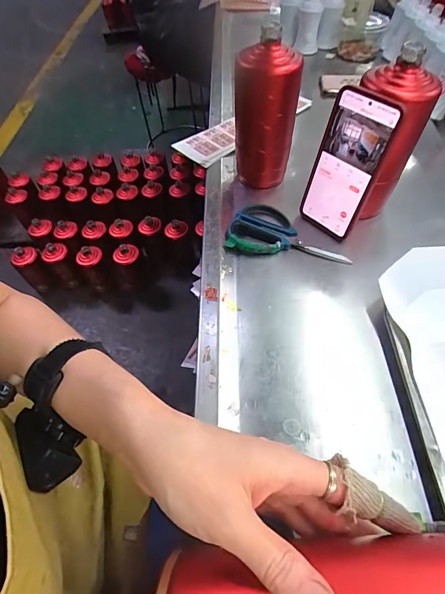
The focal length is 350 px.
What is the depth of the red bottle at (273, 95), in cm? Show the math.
Edge pixels: (274, 22), (254, 188)
True size across the line of sight ~ 23.1 cm
Size in the image = sqrt((274 - 254)**2 + (188 - 22)**2) = 167 px
Depth = focal length * true size / size in the image = 350 * 23.1 / 167 = 48.4 cm
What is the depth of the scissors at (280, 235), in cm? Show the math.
Edge pixels: (224, 248), (351, 261)
True size across the line of sight ~ 17.2 cm
Size in the image = sqrt((351 - 224)**2 + (261 - 248)**2) = 128 px
Depth = focal length * true size / size in the image = 350 * 17.2 / 128 = 47.0 cm
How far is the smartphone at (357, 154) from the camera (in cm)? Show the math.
Edge pixels: (375, 95), (317, 227)
True size across the line of sight ~ 17.9 cm
Size in the image = sqrt((375 - 317)**2 + (227 - 95)**2) = 144 px
Depth = focal length * true size / size in the image = 350 * 17.9 / 144 = 43.5 cm
